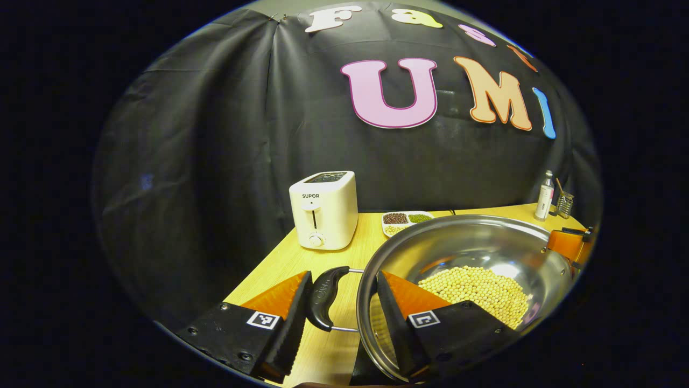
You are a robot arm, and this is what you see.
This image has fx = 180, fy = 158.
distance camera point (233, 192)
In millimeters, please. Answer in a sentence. From where the picture was taken, point (233, 192) is about 459 millimeters away.
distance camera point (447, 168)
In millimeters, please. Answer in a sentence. From where the picture was taken, point (447, 168) is about 482 millimeters away.
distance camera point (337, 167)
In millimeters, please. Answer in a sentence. From where the picture was taken, point (337, 167) is about 570 millimeters away.
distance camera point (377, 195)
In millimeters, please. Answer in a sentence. From where the picture was taken, point (377, 195) is about 572 millimeters away.
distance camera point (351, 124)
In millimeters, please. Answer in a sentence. From where the picture was taken, point (351, 124) is about 514 millimeters away.
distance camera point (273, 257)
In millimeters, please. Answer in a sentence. From where the picture was taken, point (273, 257) is about 340 millimeters away.
